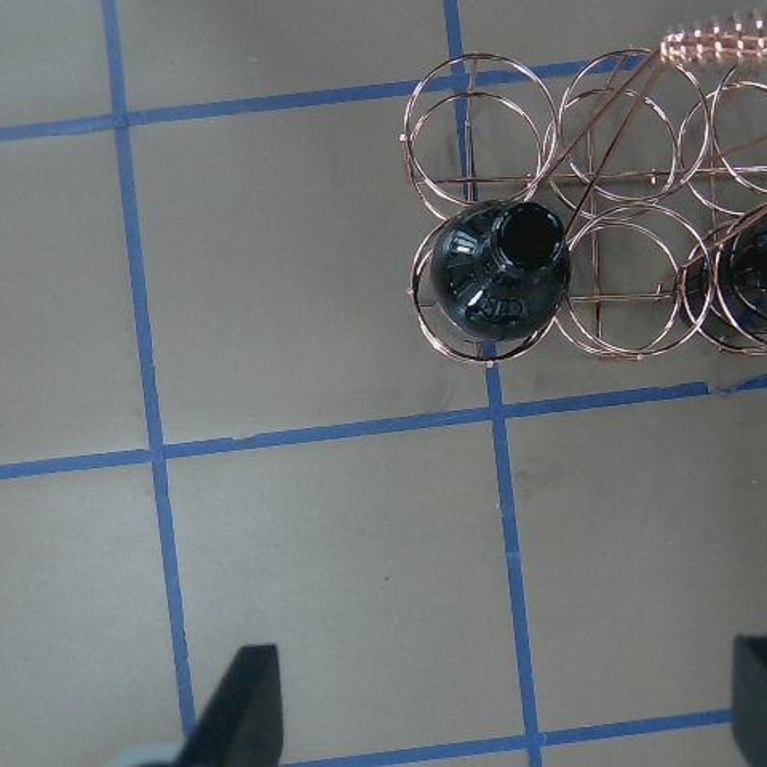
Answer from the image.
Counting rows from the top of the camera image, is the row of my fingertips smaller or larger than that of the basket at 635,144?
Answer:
The row number is larger for the fingertips.
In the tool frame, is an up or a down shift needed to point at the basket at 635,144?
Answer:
It's up.
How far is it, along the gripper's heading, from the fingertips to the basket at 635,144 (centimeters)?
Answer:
38 cm from the fingertips.
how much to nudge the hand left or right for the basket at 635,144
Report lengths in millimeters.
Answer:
From here, 121 mm to the right.
